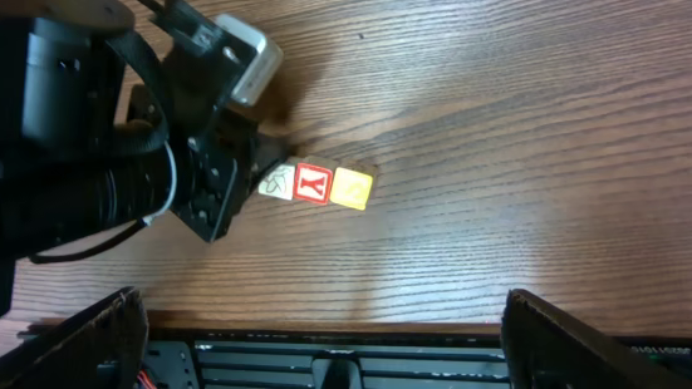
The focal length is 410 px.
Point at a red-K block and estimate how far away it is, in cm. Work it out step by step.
Location: (313, 176)
Edge pixels: (295, 179), (330, 188)
Size in pixels = sqrt((330 - 295)**2 + (188 - 179)**2) = 36 px
Real size ~ 2.9 cm
Distance from the camera = focal length * real size / size in pixels = 410 * 2.9 / 36 = 33.0 cm
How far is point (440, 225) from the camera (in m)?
0.343
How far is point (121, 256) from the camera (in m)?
0.445
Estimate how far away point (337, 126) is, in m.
0.347
